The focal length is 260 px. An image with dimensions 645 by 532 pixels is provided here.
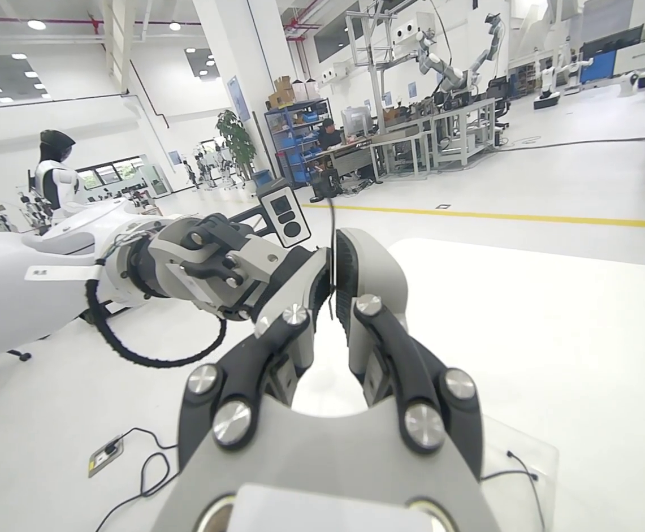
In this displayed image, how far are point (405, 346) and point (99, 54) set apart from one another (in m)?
8.72

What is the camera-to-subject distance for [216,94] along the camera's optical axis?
20.475ft

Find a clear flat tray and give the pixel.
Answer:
[548, 450]

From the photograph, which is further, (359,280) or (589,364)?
(589,364)

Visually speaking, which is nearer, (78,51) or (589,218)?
(589,218)

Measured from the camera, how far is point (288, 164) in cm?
509.0

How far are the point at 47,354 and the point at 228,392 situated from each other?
2993mm

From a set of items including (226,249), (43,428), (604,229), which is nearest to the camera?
(226,249)

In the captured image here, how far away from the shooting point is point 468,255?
1.870 feet

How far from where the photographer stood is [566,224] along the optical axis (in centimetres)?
172.4

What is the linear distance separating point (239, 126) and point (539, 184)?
5.34 m

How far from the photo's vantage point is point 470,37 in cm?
425.9

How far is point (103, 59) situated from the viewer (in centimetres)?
546.6

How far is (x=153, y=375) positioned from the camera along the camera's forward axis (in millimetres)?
1571

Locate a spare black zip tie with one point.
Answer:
[529, 476]

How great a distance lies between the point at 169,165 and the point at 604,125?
8.32 meters

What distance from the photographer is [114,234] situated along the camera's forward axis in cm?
21.2

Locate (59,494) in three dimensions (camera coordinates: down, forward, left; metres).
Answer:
(0.888, 1.088, 1.032)

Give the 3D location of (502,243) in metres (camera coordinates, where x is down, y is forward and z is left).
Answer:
(-0.168, 1.735, -1.280)
